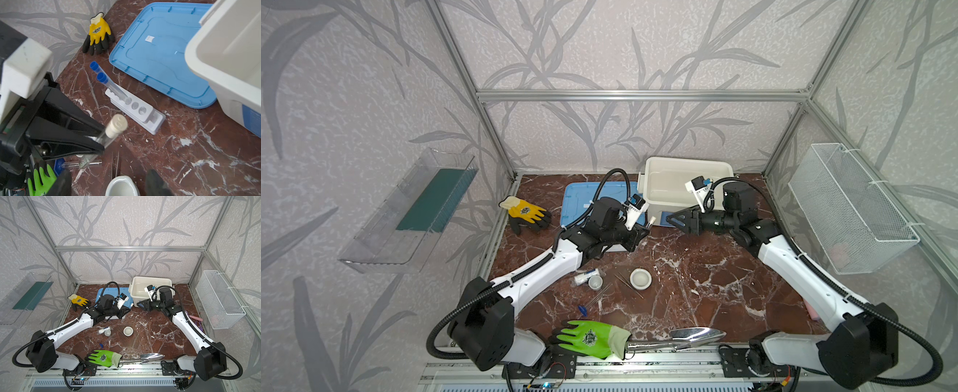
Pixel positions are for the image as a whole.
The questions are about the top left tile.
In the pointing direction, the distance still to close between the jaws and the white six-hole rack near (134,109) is 24.0 cm.
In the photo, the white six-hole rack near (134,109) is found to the right of the gripper.
